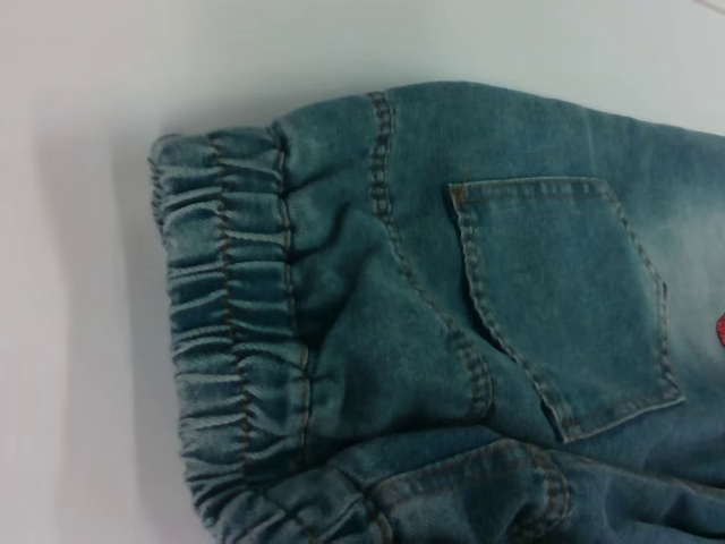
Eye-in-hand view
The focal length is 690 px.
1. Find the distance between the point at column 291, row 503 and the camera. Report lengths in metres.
Maybe 0.20 metres.
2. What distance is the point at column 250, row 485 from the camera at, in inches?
8 inches or so.
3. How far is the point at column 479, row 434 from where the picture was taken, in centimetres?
Looks like 24 centimetres.
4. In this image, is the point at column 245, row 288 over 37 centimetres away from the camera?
No
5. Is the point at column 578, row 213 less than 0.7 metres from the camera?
Yes
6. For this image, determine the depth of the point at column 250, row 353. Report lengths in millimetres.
Maybe 208 millimetres.
